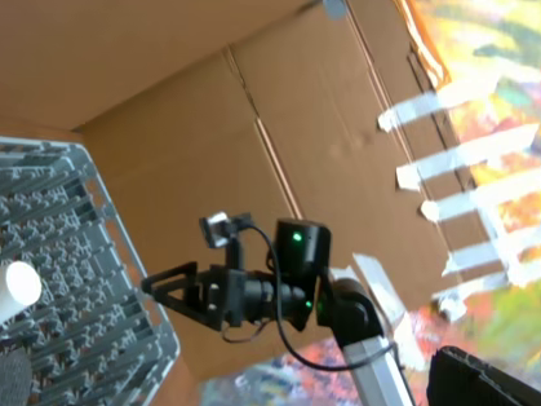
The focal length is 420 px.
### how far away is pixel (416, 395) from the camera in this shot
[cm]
109.2 centimeters.

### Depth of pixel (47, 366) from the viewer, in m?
It's about 0.599 meters away.

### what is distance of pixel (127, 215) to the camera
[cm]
110.4 centimeters.

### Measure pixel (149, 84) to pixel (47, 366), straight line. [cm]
Just about 69.3 centimeters.

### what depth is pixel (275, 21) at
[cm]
Roughly 104.3 centimeters from the viewpoint.

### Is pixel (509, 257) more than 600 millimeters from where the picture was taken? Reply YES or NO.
YES

